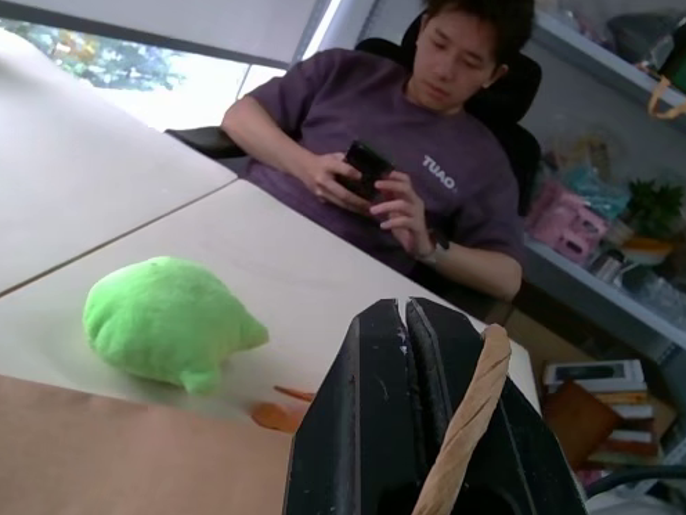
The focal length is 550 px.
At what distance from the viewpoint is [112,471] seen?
236 millimetres

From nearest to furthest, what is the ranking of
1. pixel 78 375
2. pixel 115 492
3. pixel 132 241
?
pixel 115 492, pixel 78 375, pixel 132 241

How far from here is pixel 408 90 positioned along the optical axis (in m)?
1.095

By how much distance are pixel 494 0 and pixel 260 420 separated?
2.882 feet

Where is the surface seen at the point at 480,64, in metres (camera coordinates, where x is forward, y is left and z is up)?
(1.000, -0.250, 0.350)

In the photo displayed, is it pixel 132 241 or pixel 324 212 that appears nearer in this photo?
pixel 132 241

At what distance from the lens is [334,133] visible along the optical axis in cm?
106.6

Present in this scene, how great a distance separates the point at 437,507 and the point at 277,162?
98.2 centimetres

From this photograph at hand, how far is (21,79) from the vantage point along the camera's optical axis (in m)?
0.570

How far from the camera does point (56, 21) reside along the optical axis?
3.131 ft

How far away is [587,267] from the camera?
5.107 feet

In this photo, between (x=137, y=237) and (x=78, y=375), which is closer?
(x=78, y=375)

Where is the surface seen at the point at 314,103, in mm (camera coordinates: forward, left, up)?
(1100, 56, 307)

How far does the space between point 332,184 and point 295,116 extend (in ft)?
0.873

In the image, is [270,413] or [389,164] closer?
[270,413]

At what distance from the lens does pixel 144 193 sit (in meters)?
0.500

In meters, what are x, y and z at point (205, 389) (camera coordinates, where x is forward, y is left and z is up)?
(0.296, 0.075, -0.073)

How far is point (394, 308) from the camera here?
0.300 ft

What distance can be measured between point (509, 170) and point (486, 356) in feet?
3.633

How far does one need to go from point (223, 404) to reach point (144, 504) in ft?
0.309

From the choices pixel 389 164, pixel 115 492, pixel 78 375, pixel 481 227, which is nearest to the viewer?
pixel 115 492

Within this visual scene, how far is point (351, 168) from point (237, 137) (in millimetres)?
292

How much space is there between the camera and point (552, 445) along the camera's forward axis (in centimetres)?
6.2
